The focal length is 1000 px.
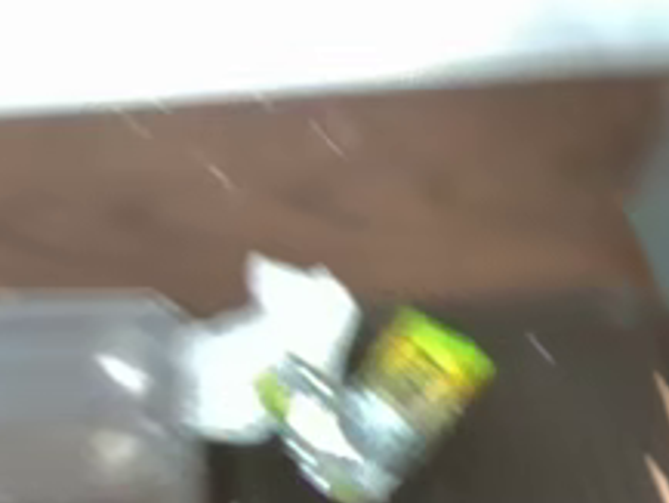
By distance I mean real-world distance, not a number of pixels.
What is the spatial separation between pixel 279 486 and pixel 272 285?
122 millimetres

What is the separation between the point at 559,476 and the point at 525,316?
0.373 ft

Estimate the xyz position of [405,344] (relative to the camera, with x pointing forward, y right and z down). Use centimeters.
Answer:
(60.8, 4.4, 5.7)

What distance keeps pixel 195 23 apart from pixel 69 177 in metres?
0.132

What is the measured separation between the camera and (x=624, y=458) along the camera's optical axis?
0.571 metres

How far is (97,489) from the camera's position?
557 mm

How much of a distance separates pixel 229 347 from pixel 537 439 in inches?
7.35

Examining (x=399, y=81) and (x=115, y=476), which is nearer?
(x=115, y=476)

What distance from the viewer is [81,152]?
71.0cm

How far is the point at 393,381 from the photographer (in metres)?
0.592

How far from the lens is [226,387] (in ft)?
1.764

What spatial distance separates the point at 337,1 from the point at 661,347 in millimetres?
319

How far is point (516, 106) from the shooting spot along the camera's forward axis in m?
0.758

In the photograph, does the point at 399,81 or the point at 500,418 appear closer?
the point at 500,418

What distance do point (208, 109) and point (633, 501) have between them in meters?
0.401

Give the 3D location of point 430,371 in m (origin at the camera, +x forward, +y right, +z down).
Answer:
(0.597, 0.058, 0.072)

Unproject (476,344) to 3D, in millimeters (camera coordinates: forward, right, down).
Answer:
(618, 89, 58)

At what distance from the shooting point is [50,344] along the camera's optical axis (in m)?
0.532

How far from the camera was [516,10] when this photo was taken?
0.732 metres

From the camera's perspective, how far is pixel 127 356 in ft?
1.780
